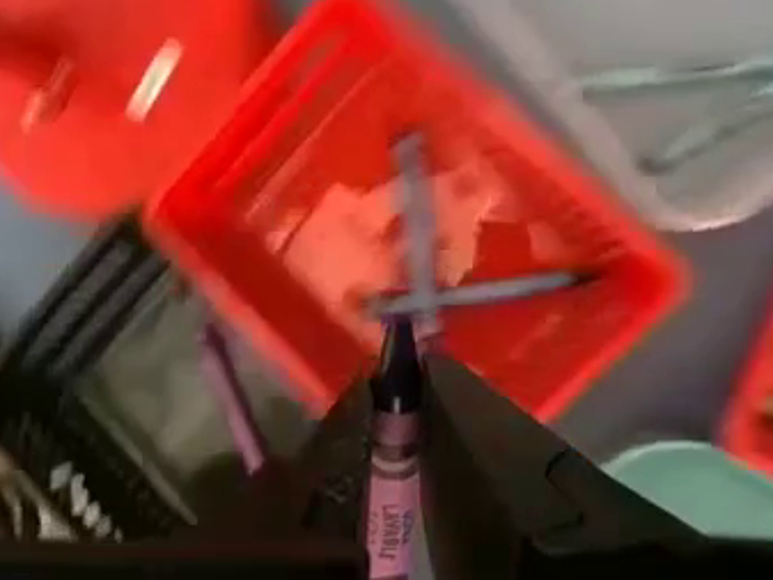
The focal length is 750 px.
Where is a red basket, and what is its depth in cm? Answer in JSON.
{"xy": [276, 223], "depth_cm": 31.7}
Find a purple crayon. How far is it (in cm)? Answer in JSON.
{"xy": [393, 498], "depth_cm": 9.4}
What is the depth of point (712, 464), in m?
0.27
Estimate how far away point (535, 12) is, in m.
0.29
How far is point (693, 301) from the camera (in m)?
0.28
